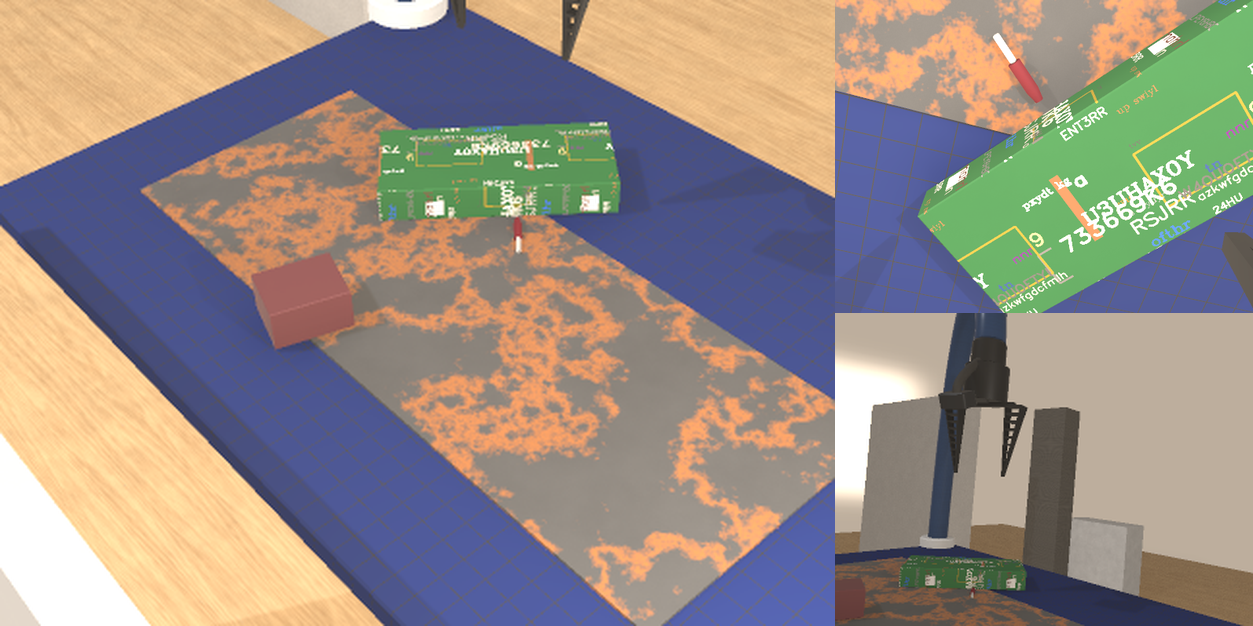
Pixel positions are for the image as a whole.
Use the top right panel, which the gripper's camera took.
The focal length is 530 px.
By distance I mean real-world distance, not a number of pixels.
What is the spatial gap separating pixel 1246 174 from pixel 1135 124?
0.226 ft

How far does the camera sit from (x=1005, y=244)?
0.301 meters

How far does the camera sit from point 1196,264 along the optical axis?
35.4 centimetres

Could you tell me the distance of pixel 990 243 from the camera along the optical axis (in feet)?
0.985

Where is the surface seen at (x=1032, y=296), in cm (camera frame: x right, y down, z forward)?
(-0.7, 8.4, 31.6)

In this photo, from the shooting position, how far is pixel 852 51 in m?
0.286

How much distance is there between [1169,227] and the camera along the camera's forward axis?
0.300m

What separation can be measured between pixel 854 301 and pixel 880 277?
0.028 m

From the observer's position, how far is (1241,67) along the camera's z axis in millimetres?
265

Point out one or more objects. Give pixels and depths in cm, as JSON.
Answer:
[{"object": "box", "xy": [1135, 159], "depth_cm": 28.2}, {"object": "plug", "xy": [1019, 70], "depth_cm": 28.6}]

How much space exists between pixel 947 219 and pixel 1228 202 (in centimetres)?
15.6

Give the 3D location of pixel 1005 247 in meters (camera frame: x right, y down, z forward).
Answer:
(-0.022, 0.052, 0.302)

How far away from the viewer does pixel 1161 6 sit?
283mm

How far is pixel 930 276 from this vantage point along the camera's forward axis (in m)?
0.350
